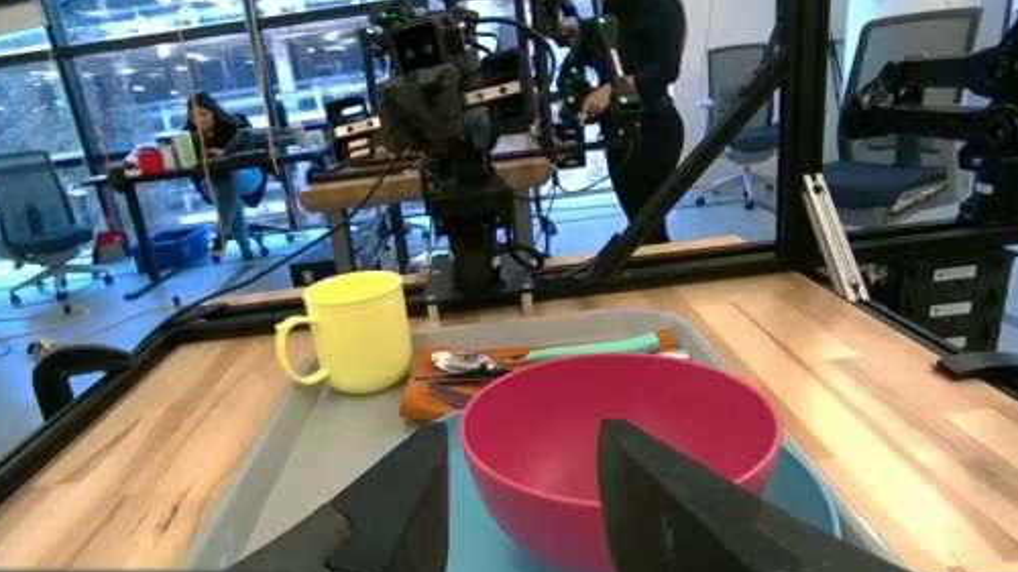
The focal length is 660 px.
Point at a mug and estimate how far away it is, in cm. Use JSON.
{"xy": [357, 318], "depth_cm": 55.0}
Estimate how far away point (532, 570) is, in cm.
33.9
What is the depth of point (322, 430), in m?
0.526
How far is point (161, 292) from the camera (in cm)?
446.6
